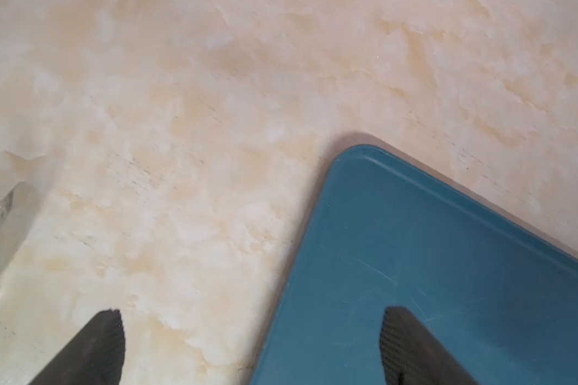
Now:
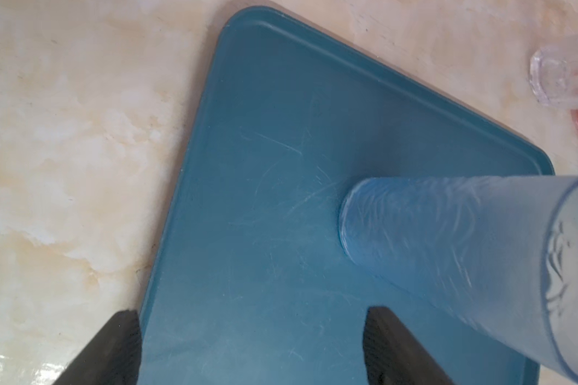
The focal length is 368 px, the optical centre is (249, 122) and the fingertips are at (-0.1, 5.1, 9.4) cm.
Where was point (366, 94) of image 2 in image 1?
[467, 234]
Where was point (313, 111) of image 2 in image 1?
[410, 243]
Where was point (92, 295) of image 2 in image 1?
[201, 383]
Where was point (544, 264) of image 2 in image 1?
out of view
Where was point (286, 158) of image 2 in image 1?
[382, 286]
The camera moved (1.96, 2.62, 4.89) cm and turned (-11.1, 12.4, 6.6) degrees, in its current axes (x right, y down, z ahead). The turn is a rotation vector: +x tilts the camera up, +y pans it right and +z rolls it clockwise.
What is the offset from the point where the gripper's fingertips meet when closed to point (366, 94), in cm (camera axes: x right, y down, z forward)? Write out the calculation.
Same point in image 1: (467, 234)
Lens distortion: small, but non-square pixels can throw off triangulation
Depth ≈ 29.4 cm
Right of the camera ≈ 9.4 cm
Down from the camera ≈ -2.0 cm
From the fingertips = (right, down, depth) - fingertips = (9.4, -2.0, 29.4) - (-0.1, 5.1, 9.4) = (9.5, -7.1, 20.0) cm
Would closing now pinch that exact spot? no
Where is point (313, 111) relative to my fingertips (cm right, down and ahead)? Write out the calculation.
Same point in image 1: (410, 243)
Lens distortion: small, but non-square pixels can throw off triangulation
Depth ≈ 27.2 cm
Right of the camera = (x - centre x) × depth / focal length = (313 - 249) × 27.2 / 368 = 4.7 cm
Down from the camera = (y - centre y) × depth / focal length = (111 - 122) × 27.2 / 368 = -0.8 cm
From the fingertips = (right, down, depth) - fingertips = (4.7, -0.8, 27.2) - (-0.1, 5.1, 9.4) = (4.8, -5.9, 17.8) cm
Would closing now pinch that exact spot? no
